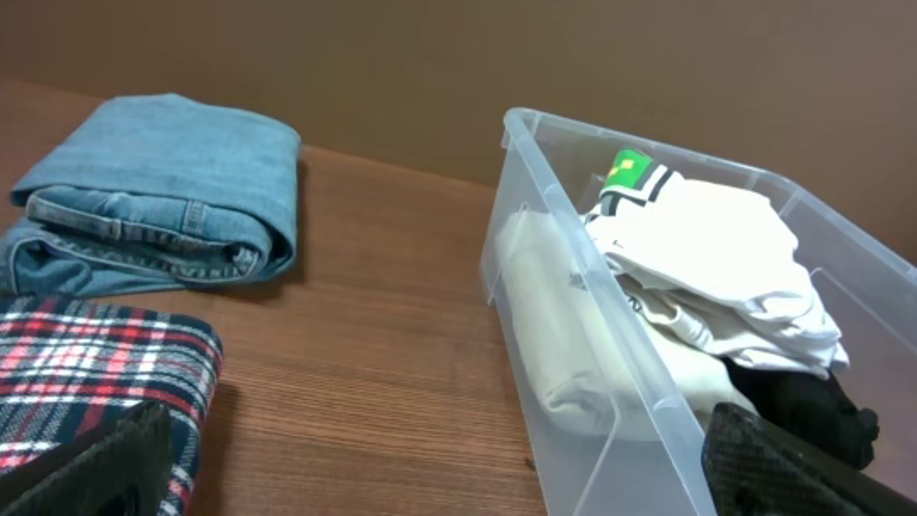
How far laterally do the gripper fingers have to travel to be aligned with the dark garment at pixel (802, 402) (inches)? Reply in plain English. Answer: To line the gripper up with the dark garment at pixel (802, 402), it needs to move 7.9 in to the right.
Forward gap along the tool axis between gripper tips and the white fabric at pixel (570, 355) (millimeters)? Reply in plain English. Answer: The approach-axis offset between the TCP and the white fabric at pixel (570, 355) is 167 mm.
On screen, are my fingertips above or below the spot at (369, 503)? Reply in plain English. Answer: In the picture, the fingertips are above the spot at (369, 503).
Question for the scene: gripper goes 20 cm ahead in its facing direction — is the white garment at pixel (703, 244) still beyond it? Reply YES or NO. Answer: YES.
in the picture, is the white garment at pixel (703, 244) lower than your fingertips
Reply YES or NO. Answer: NO.
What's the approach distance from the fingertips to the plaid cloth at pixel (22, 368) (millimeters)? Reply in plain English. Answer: The forward distance from the fingertips along the gripper's pointing direction to the plaid cloth at pixel (22, 368) is 107 mm.
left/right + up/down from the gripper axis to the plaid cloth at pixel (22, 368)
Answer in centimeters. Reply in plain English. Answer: To line the gripper up with the plaid cloth at pixel (22, 368) in its own frame, it should move 17.3 cm to the left and 7.7 cm down.
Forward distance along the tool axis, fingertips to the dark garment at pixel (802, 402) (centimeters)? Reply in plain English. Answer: The remaining forward travel before the fingers are even with the dark garment at pixel (802, 402) is 16.2 cm.
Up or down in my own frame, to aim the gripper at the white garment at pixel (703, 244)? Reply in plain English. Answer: To aim directly at the white garment at pixel (703, 244), the end effector must shift, in its own frame, down.
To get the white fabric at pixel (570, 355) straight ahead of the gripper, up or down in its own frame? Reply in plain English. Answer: For pointing at the white fabric at pixel (570, 355), the required vertical shift in gripper coordinates is down.
